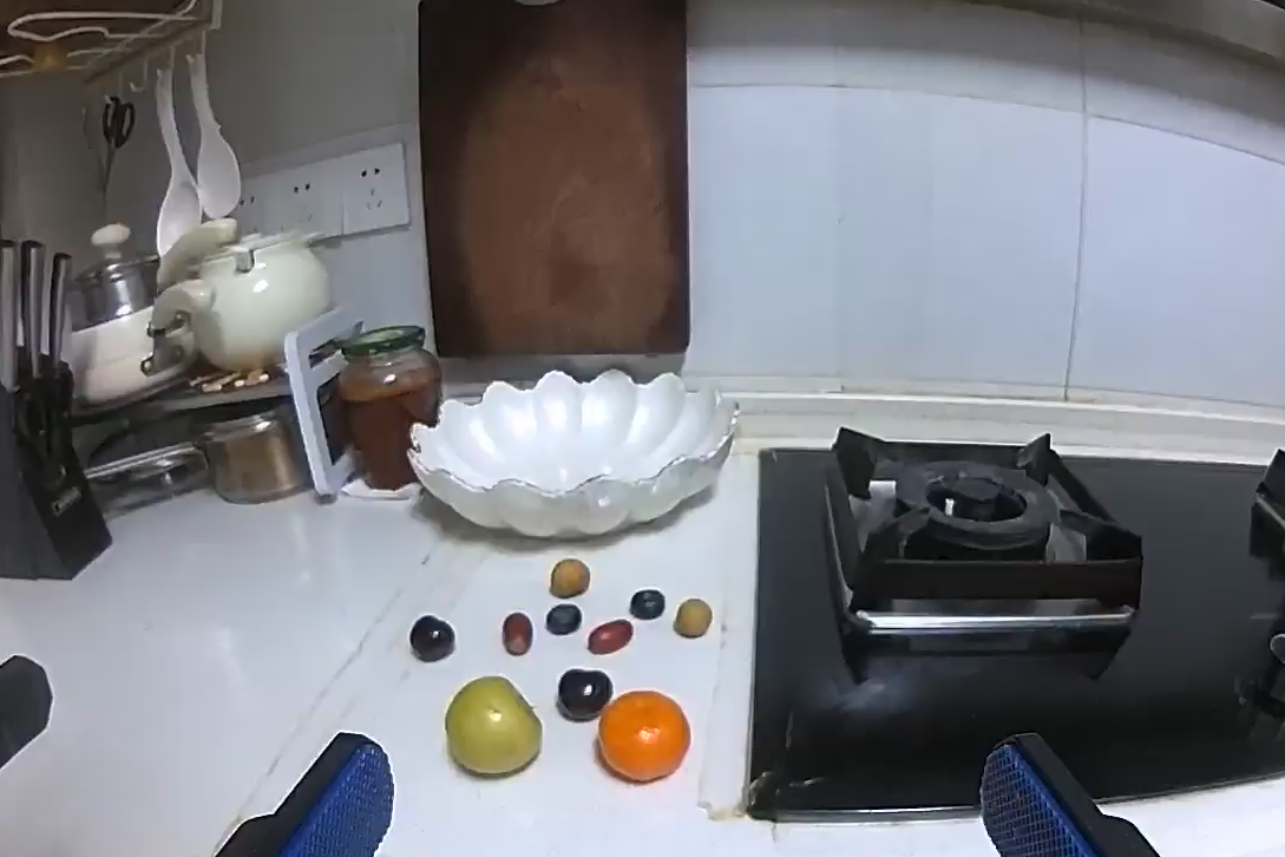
(1) Suppose you set the cutting board near 555,111 and the yellow-green round fruit near 489,719 one over the other. Which one could be fully concealed beneath the other, the cutting board near 555,111 or the yellow-green round fruit near 489,719?
Solution: the yellow-green round fruit
(2) Assuming the lens faces north, is the yellow-green round fruit near 489,719 west or east of the black gas hob near 889,681?
Solution: west
(3) To slide the orange round fruit near 640,730 away from the black gas hob near 889,681, which way should I push it, left or right, from the camera's view?
Solution: left
(4) If a lid made to fit the yellow-green round fruit near 489,719 were put over the cutting board near 555,111, would it be too small?
Solution: yes
